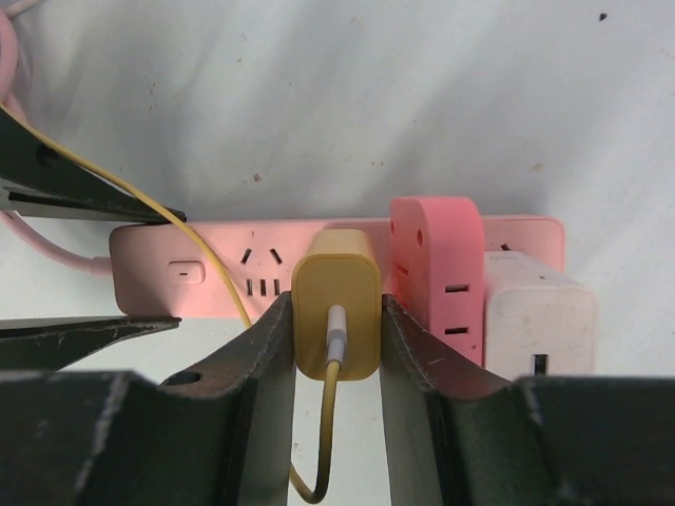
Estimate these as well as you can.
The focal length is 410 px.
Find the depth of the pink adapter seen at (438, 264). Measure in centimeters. 12.6 cm.
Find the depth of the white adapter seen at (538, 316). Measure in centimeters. 12.9 cm.
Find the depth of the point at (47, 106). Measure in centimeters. 21.7 cm.
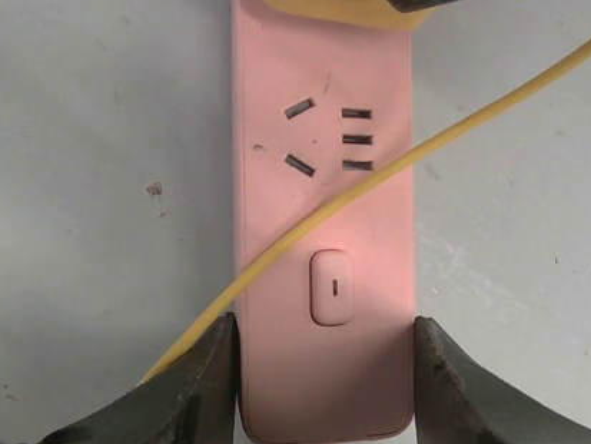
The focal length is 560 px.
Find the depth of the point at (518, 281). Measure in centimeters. 17.3 cm.
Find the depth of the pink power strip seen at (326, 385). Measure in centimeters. 13.7 cm.
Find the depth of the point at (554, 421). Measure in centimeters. 7.7 cm.
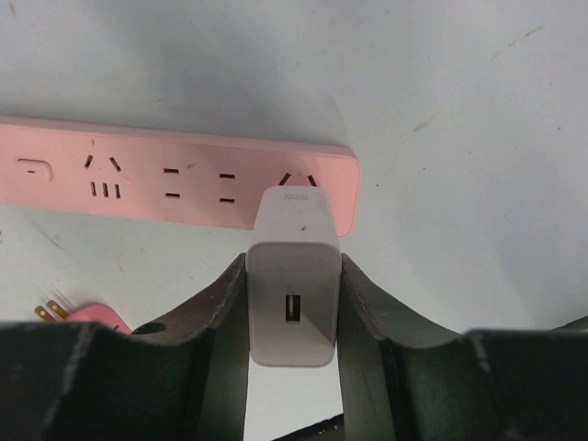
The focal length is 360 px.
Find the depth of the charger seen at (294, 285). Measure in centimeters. 11.9 cm.
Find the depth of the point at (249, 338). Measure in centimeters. 12.4 cm.
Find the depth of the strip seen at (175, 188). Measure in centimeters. 18.0 cm.
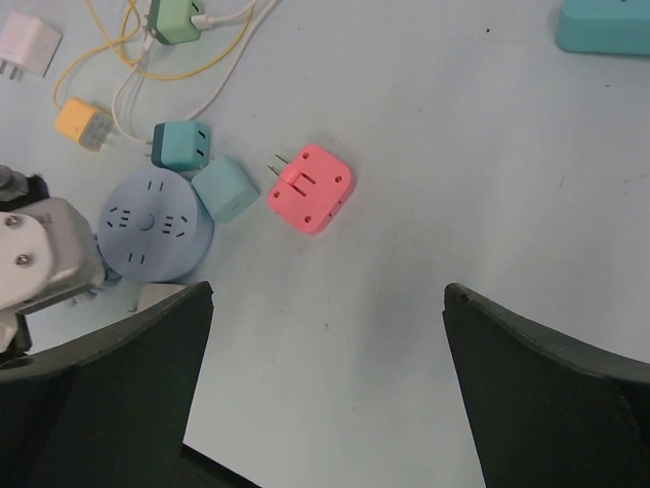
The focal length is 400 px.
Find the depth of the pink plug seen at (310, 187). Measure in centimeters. 32.1 cm.
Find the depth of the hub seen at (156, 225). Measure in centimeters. 34.4 cm.
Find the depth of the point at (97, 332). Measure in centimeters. 9.8 cm.
